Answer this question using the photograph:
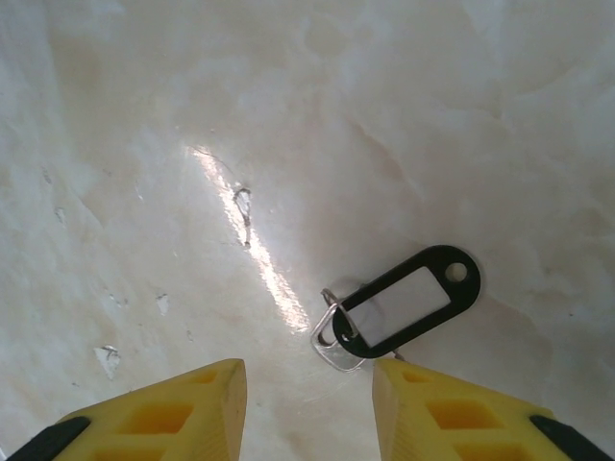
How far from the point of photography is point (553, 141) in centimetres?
9.9

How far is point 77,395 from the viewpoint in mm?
172

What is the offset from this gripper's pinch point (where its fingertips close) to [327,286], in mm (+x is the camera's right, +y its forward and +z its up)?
(6, 33, 18)

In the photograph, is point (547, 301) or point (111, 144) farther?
point (111, 144)

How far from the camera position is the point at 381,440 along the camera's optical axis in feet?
0.28

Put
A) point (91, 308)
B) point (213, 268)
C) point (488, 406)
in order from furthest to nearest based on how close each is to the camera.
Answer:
point (91, 308) → point (213, 268) → point (488, 406)

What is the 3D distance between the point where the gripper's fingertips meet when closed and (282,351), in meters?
0.04

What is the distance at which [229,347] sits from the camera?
142 mm

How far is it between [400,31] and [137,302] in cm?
13.3

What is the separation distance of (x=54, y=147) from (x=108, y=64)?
0.04m

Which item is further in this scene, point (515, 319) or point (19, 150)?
point (19, 150)

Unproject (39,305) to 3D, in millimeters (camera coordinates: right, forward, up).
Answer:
(-119, 166, -32)

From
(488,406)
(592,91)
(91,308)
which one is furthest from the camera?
(91,308)

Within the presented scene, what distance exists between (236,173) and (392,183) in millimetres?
51

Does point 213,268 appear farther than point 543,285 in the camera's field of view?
Yes

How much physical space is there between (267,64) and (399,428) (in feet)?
0.34

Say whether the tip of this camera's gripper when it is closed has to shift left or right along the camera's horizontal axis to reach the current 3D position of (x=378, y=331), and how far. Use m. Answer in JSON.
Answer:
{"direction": "right", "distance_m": 0.022}

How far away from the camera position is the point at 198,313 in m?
0.14

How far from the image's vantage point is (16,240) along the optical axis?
6.31 inches

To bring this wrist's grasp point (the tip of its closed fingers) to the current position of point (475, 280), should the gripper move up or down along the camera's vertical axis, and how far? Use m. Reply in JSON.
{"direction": "up", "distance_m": 0.022}

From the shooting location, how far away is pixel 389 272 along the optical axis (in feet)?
0.39

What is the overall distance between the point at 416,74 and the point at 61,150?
0.431ft

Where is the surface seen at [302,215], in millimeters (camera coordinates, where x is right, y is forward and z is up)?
(-2, 123, 6)

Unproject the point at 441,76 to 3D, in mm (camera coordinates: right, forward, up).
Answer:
(37, 103, 43)

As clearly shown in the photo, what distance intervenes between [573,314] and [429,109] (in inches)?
2.82

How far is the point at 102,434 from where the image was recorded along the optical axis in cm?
6.1

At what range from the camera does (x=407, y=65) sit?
0.10 m
